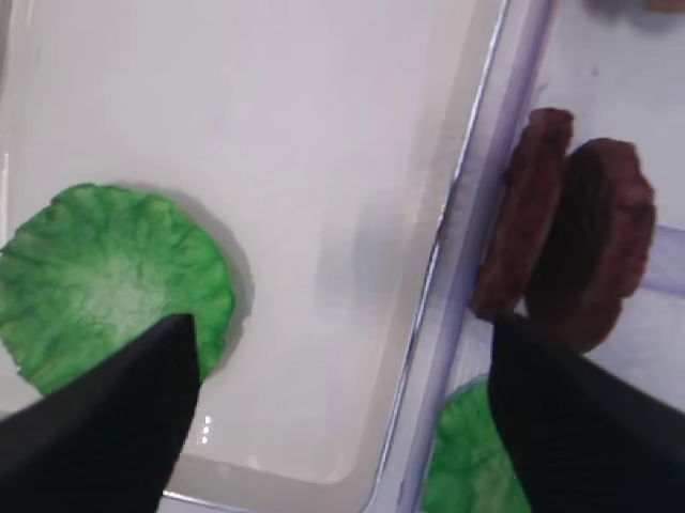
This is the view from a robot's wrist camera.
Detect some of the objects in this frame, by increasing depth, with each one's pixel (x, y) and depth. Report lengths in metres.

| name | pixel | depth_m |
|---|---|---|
| brown object | [594, 257] | 0.187 |
| brown object | [534, 173] | 0.188 |
| clear plastic tray | [619, 65] | 0.262 |
| green lettuce leaf | [89, 273] | 0.269 |
| green lettuce leaf | [471, 470] | 0.271 |
| clear plastic tray | [319, 143] | 0.275 |

